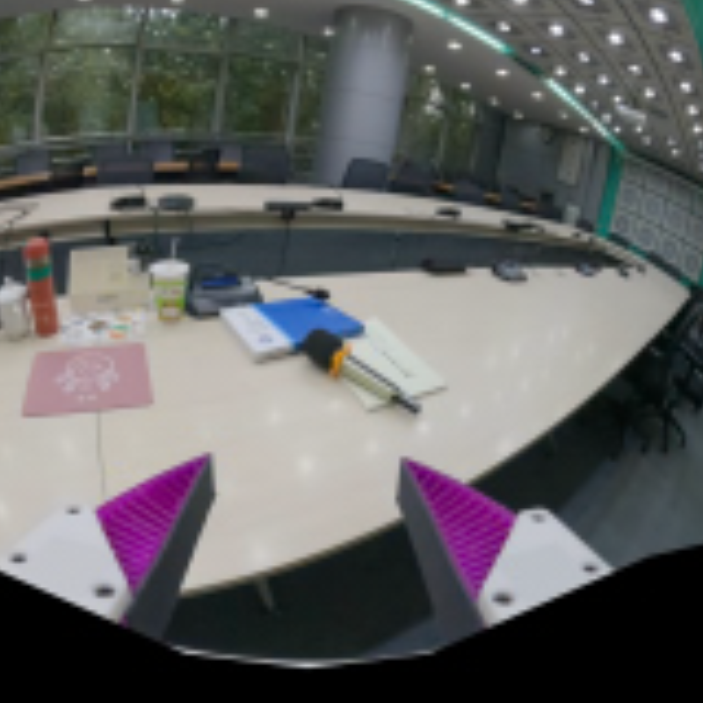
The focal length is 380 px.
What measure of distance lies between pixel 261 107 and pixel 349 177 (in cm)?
259.5

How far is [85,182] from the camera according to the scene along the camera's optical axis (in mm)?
2533

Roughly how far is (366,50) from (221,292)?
4209 millimetres

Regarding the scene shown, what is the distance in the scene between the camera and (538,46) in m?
3.439

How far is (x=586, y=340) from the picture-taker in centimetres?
126.2

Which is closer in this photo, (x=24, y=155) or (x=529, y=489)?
(x=529, y=489)

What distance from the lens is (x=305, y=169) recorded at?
6.068m

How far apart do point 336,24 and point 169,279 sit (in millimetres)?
4850

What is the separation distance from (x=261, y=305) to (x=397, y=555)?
1.034 meters

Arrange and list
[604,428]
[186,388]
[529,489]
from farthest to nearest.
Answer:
[604,428] → [529,489] → [186,388]

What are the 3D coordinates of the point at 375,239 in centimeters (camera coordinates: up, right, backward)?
(101.7, 23.5, -341.8)

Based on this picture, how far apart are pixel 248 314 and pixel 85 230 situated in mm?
1362

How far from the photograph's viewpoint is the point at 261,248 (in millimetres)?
2748

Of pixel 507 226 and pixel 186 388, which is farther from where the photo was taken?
pixel 507 226

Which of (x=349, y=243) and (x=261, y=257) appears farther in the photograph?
(x=349, y=243)

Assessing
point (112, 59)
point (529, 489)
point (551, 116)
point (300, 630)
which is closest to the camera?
point (300, 630)

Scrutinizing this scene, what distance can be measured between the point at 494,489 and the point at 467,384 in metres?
1.051

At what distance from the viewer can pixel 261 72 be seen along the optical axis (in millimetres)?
4626

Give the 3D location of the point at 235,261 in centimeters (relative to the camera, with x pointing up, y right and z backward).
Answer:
(65.7, -84.8, -267.8)

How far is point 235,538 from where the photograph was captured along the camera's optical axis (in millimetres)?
439

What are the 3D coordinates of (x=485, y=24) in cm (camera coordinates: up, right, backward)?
(408.4, 191.2, -329.9)

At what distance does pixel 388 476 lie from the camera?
0.589 meters

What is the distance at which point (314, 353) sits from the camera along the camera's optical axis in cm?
78.7
